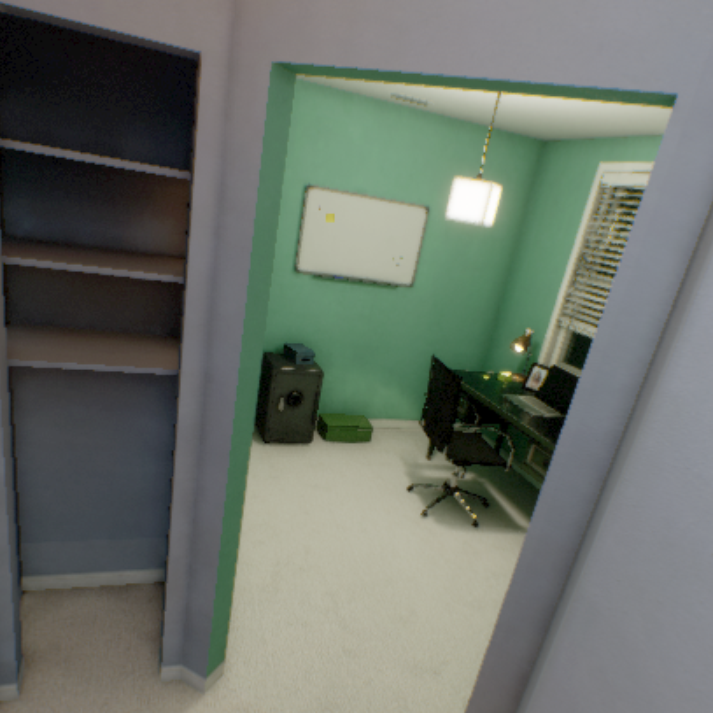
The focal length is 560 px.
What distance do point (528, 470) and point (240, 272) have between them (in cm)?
242

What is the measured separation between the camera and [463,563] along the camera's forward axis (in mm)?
3170

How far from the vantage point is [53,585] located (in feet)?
7.73

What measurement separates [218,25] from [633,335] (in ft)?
4.04

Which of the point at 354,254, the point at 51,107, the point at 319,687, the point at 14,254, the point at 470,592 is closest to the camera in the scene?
the point at 14,254

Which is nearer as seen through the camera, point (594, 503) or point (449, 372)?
point (594, 503)

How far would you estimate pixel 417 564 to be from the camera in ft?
10.1

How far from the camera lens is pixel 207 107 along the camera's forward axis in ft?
5.00

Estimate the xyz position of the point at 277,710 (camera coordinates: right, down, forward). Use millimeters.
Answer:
(-302, 1352, 1972)

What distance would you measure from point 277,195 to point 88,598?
1.95 m

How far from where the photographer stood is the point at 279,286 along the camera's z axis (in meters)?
4.34

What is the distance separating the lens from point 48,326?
2.07 metres

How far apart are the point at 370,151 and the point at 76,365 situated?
3105 mm

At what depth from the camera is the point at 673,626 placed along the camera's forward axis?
84cm

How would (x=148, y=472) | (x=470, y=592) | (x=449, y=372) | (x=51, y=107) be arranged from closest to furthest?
(x=51, y=107)
(x=148, y=472)
(x=470, y=592)
(x=449, y=372)

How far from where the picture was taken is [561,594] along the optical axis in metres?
1.30

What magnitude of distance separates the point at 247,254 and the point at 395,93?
8.95 feet

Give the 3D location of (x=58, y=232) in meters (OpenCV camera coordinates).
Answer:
(-1.06, -0.43, 2.00)

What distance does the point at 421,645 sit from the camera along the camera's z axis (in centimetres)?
245

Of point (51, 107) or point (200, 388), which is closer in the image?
point (200, 388)

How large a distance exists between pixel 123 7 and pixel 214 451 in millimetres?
1172

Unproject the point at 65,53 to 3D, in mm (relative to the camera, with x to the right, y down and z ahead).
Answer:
(-931, -948, 1881)
